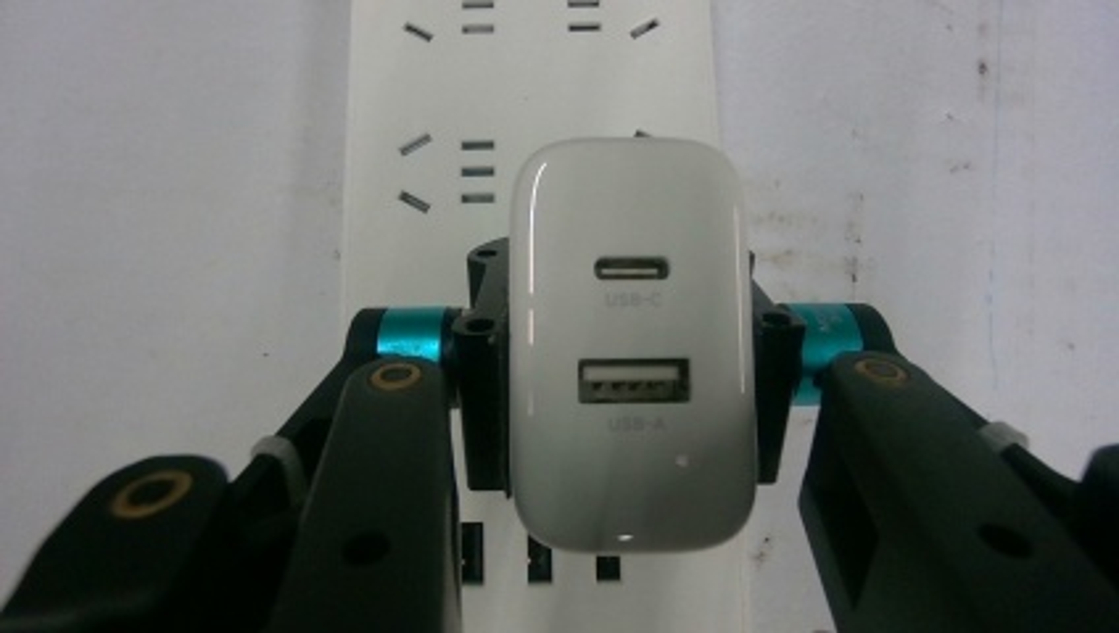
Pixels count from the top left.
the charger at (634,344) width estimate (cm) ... 3.4
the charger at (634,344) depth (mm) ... 81
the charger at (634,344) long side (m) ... 0.060
